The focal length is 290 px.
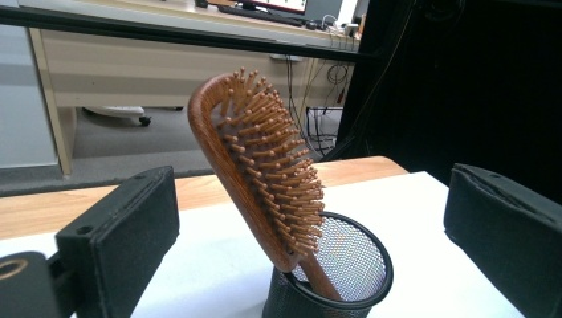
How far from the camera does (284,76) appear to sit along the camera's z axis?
4.937 ft

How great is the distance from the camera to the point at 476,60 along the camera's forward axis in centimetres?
115.8

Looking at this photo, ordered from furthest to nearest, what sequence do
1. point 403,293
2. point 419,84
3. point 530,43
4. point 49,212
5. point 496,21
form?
1. point 419,84
2. point 496,21
3. point 530,43
4. point 49,212
5. point 403,293

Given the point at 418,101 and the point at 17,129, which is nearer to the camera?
the point at 17,129

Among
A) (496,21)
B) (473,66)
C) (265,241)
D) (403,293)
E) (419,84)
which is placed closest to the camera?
(265,241)

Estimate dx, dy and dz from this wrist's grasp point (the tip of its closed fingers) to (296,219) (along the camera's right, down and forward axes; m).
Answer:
(-0.001, 0.028, 0.055)

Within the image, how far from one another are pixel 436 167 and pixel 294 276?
1.403 meters

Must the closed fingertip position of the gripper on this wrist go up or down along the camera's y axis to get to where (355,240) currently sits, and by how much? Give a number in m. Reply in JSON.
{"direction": "down", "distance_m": 0.060}

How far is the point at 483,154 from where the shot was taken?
3.872ft

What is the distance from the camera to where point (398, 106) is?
1.421 meters

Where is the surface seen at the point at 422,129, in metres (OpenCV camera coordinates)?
(0.701, -0.149, 1.429)

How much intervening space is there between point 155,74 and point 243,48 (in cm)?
46.8

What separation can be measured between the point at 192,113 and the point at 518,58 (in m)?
1.302

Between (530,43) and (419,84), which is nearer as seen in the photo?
(530,43)

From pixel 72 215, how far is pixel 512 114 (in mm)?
1351

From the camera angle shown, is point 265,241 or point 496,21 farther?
point 496,21

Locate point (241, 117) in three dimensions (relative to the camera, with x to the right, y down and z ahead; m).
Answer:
(-0.021, -0.022, 0.151)

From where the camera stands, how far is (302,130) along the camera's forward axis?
5.751ft

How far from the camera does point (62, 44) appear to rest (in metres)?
1.035

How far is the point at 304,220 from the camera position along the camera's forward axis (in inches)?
6.78

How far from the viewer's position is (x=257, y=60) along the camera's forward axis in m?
1.392

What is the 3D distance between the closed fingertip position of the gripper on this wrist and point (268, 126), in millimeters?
55

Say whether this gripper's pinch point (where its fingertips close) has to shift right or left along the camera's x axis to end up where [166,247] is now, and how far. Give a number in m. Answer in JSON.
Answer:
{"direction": "left", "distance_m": 0.044}

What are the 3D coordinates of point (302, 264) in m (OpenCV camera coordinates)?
(0.015, 0.074, 0.202)

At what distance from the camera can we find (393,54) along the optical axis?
4.175 feet

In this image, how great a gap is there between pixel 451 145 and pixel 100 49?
5.001 feet

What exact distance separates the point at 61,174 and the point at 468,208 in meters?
1.542
